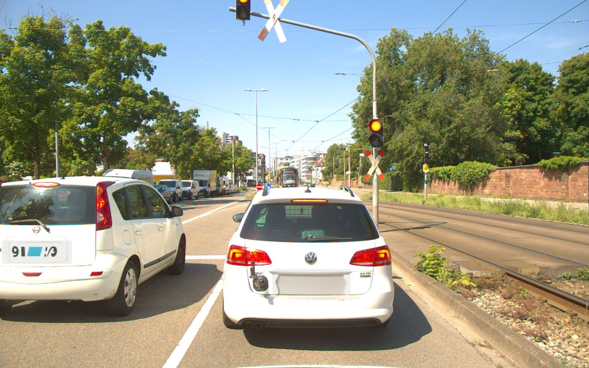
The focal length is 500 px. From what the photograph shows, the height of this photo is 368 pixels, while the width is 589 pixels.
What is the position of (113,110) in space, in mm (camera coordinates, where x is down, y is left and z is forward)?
(-4144, 11469, 30628)

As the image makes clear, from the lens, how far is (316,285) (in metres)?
4.56

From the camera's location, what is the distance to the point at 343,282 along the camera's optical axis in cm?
459

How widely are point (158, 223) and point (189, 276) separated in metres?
1.62

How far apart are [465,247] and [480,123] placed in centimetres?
4472

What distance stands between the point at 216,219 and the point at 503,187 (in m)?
22.1

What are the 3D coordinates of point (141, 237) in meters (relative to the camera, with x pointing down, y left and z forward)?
(0.66, 1.93, 6.07)

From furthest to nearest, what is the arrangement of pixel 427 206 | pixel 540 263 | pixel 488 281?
pixel 427 206
pixel 540 263
pixel 488 281

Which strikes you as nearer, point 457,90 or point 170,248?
point 170,248

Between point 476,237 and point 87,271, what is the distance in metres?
9.59

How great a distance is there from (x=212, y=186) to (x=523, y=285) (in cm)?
5496

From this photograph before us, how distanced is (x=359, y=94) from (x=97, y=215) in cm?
5583

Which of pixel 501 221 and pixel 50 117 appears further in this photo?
pixel 50 117

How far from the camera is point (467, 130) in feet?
163

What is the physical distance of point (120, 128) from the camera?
33509 mm

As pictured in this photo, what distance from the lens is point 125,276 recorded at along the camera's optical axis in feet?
17.9

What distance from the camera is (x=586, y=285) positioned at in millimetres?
7421

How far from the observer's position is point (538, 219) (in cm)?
1692

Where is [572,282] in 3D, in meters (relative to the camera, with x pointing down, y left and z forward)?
(1.48, -4.17, 7.56)

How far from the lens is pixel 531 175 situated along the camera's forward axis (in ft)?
98.5

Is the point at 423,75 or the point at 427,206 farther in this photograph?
the point at 423,75

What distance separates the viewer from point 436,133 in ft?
165

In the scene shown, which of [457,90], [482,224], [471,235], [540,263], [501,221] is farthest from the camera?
[457,90]
